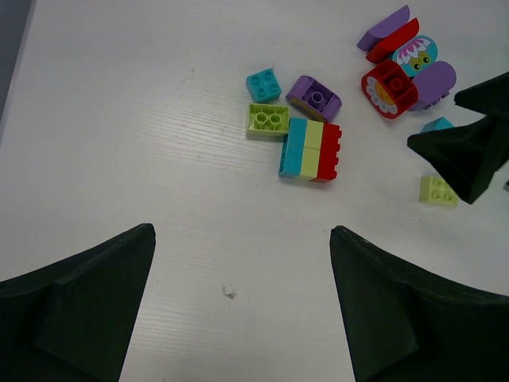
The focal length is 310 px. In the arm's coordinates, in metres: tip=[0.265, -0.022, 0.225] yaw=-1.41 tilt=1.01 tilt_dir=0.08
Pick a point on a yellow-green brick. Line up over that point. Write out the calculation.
Yellow-green brick: pixel (312, 154)
Where the gripper would land: (224, 232)
Gap right in the image ≈ 0.094 m
Gap up in the image ≈ 0.086 m
Image right, in the arm's axes = (cos(yaw), sin(yaw)) = (cos(-1.41), sin(-1.41)) = (0.160, -0.987)
Image up, in the arm's axes = (-sin(yaw), cos(yaw)) = (0.987, 0.160)
Move = gap right × image right + gap up × image up = 0.094 × (0.160, -0.987) + 0.086 × (0.987, 0.160) = (0.100, -0.079) m
New position = tip + move = (0.265, -0.022) + (0.100, -0.079) = (0.365, -0.101) m
Length of the move = √(0.100² + (-0.079)²) = 0.127 m
Already lined up (within 0.02 m)? 0.127 ≥ 0.02, so no
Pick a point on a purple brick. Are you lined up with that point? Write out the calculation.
Purple brick: pixel (308, 95)
Where the gripper would land: (224, 232)
Gap right in the image ≈ 0.095 m
Gap up in the image ≈ 0.161 m
Image right, in the arm's axes = (cos(yaw), sin(yaw)) = (cos(-1.41), sin(-1.41)) = (0.160, -0.987)
Image up, in the arm's axes = (-sin(yaw), cos(yaw)) = (0.987, 0.160)
Move = gap right × image right + gap up × image up = 0.095 × (0.160, -0.987) + 0.161 × (0.987, 0.160) = (0.174, -0.068) m
New position = tip + move = (0.265, -0.022) + (0.174, -0.068) = (0.439, -0.090) m
Length of the move = √(0.174² + (-0.068)²) = 0.187 m
Lined up (within 0.02 m)? 0.187 ≥ 0.02, so no
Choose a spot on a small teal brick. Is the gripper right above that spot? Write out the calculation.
Small teal brick: pixel (262, 83)
Where the gripper would land: (224, 232)
Gap right in the image ≈ 0.041 m
Gap up in the image ≈ 0.170 m
Image right, in the arm's axes = (cos(yaw), sin(yaw)) = (cos(-1.41), sin(-1.41)) = (0.160, -0.987)
Image up, in the arm's axes = (-sin(yaw), cos(yaw)) = (0.987, 0.160)
Move = gap right × image right + gap up × image up = 0.041 × (0.160, -0.987) + 0.170 × (0.987, 0.160) = (0.174, -0.013) m
New position = tip + move = (0.265, -0.022) + (0.174, -0.013) = (0.439, -0.035) m
Length of the move = √(0.174² + (-0.013)²) = 0.174 m
Lined up (within 0.02 m)? 0.174 ≥ 0.02, so no
